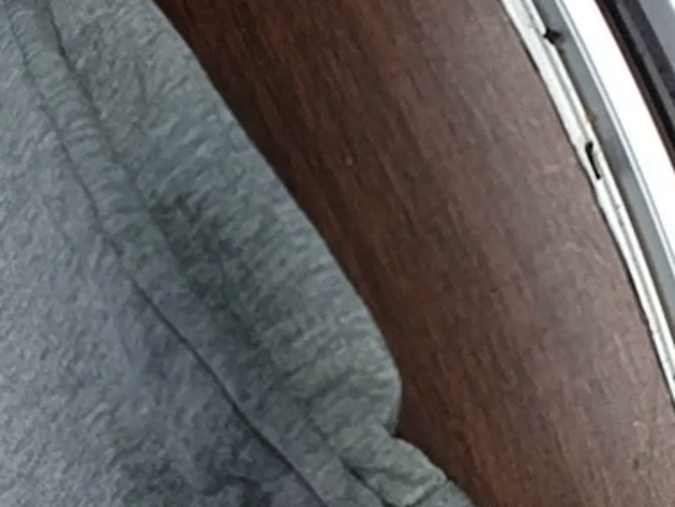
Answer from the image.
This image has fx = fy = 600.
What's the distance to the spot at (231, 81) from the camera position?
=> About 0.110 metres.
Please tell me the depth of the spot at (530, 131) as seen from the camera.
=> About 0.098 metres.
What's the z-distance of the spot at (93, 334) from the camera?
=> About 0.103 metres.
